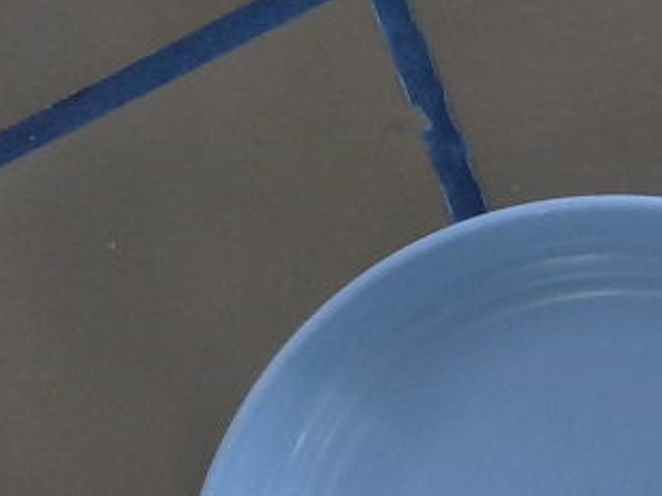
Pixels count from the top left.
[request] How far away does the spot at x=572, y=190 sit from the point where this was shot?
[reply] 8.9 in.
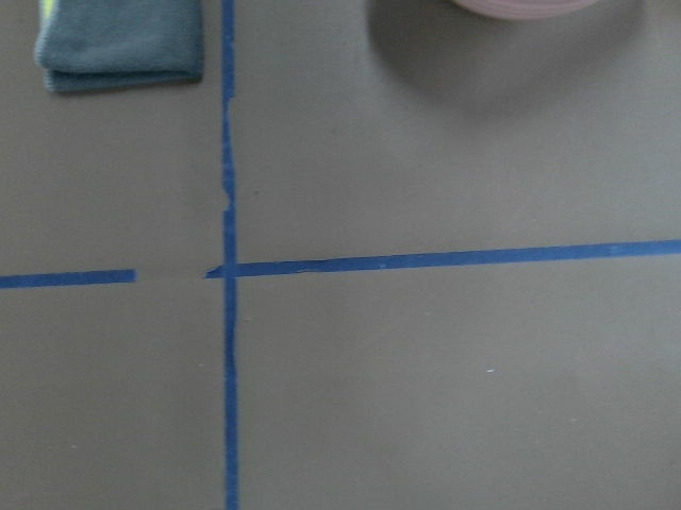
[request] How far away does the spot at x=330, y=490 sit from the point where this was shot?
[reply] 13.8 in.
